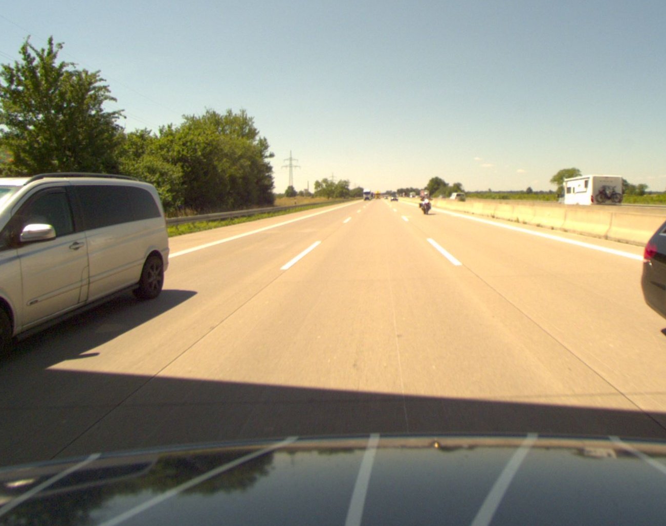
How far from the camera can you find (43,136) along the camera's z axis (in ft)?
91.1

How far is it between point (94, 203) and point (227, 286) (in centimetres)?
338

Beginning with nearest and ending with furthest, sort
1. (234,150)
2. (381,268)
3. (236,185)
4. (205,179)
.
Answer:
(381,268), (205,179), (234,150), (236,185)

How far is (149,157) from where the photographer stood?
3051 cm

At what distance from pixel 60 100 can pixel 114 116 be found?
9.87 feet

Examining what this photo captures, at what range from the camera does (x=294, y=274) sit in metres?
10.2

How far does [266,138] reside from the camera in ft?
200

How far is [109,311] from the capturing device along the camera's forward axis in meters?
6.68

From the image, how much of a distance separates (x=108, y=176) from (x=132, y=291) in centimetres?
2442

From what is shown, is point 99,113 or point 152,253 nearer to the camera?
point 152,253

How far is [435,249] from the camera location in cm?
1331

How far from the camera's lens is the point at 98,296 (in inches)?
249

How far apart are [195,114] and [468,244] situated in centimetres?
5231

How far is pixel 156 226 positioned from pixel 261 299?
209cm

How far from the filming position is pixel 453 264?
417 inches

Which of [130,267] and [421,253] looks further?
[421,253]

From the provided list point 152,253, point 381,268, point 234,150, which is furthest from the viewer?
point 234,150

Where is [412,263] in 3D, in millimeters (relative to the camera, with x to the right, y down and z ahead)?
(1917, -17, 11015)

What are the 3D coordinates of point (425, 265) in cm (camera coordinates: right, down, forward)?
(215, 3, 1063)

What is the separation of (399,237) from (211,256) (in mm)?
6913

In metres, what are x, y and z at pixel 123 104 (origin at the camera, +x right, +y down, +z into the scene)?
(-14.22, -10.89, 32.08)

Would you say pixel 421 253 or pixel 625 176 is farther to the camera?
pixel 625 176

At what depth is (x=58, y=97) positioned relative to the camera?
1056 inches
